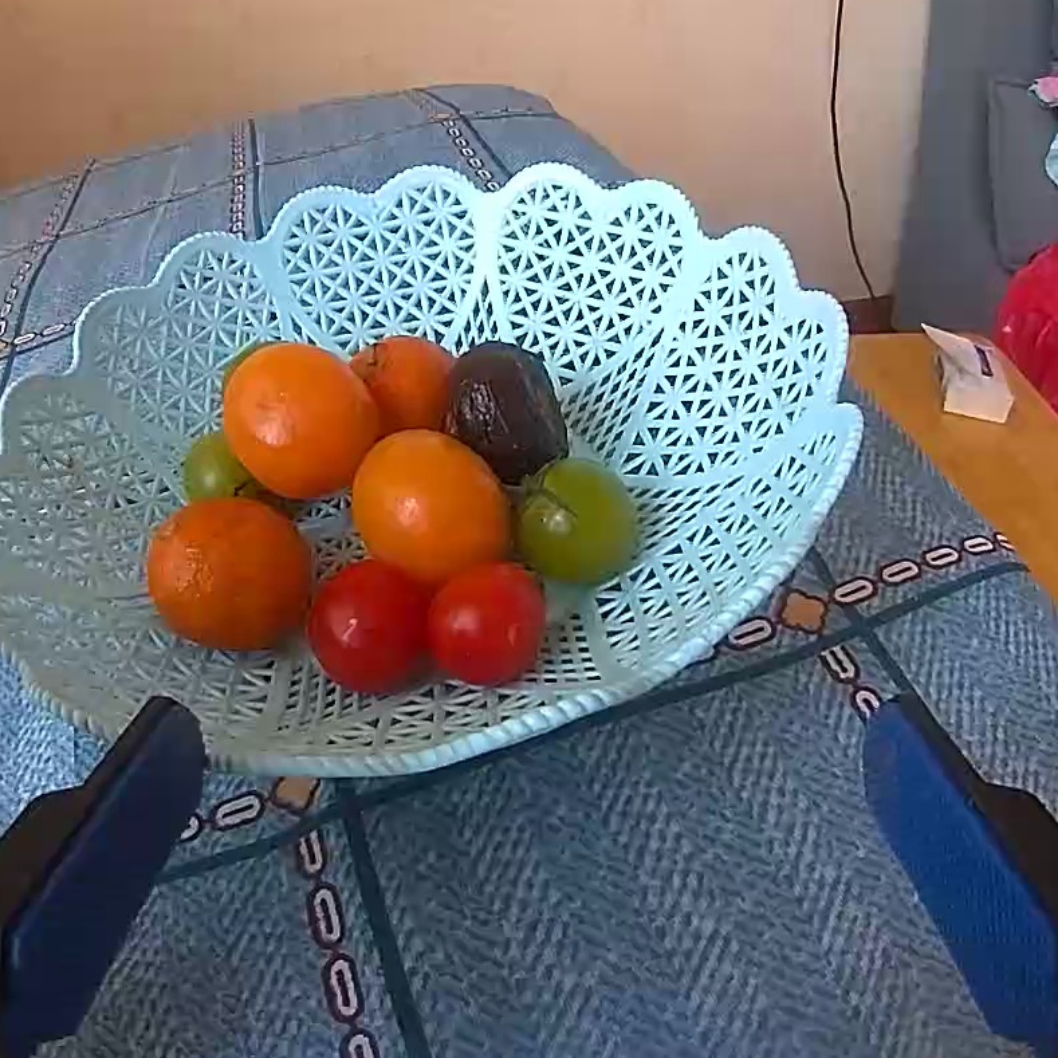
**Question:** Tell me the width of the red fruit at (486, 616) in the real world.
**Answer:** 2.4 centimetres

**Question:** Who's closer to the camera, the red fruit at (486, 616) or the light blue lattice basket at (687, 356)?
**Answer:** the red fruit

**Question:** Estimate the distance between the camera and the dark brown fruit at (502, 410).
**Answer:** 20.1 centimetres

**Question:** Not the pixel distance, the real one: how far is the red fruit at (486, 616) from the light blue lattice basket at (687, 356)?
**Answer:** 10.5 centimetres

